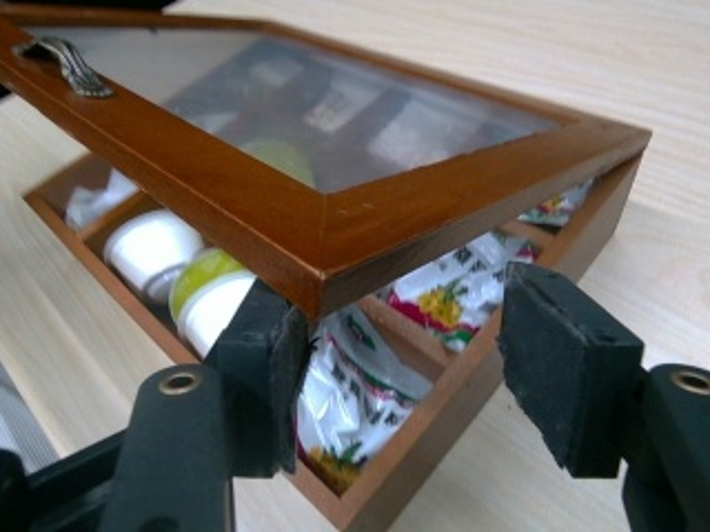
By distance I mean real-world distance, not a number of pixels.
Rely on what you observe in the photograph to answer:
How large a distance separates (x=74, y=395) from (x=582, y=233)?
25.2 cm

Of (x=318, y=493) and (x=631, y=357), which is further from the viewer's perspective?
(x=318, y=493)

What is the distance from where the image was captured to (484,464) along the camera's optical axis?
19.0 cm

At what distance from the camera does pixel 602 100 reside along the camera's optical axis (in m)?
0.31

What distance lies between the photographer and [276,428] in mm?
71

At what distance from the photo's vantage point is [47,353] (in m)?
0.27

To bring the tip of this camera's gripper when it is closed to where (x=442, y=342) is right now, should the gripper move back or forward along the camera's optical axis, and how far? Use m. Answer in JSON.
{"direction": "forward", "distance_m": 0.061}

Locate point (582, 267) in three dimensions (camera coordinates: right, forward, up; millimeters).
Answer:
(106, 223, 0)

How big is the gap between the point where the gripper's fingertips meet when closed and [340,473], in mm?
85

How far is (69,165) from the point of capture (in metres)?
0.28

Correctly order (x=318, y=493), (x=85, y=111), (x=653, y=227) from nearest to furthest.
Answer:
(x=85, y=111)
(x=318, y=493)
(x=653, y=227)

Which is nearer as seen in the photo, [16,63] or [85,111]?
[85,111]

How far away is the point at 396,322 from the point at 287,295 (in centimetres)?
10.5

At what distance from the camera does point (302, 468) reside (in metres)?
0.15

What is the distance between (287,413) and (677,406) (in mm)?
54

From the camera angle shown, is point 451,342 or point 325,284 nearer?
point 325,284

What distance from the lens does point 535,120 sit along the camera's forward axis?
8.67 inches

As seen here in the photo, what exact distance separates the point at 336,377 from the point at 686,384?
0.419ft

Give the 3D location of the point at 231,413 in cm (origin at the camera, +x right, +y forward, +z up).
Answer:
(-1.8, 7.0, -2.1)

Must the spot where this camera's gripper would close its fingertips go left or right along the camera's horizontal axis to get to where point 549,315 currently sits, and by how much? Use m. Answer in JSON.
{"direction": "right", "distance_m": 0.021}

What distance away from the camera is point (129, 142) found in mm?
99

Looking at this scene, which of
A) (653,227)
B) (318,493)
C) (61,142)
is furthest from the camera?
(61,142)

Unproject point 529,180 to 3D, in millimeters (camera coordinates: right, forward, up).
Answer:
(45, 122, 22)

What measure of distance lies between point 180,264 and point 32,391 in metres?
0.11

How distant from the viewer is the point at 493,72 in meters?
0.35

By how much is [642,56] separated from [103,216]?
36.2 cm

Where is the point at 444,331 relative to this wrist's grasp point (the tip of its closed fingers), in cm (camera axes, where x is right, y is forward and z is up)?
(2.3, 6.7, -1.8)
